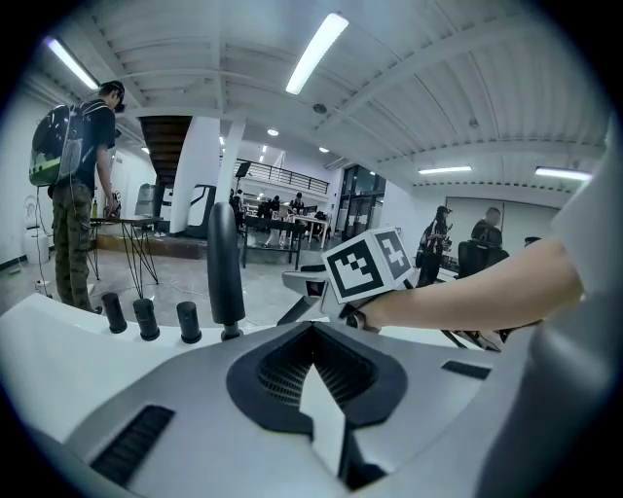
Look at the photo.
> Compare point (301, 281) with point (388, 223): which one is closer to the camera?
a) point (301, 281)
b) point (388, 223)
a
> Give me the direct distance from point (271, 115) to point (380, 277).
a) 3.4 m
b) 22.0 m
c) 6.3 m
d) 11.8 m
a
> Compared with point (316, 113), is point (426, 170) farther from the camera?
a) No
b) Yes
b
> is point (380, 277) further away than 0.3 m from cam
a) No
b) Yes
a
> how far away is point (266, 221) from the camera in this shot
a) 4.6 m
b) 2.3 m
b
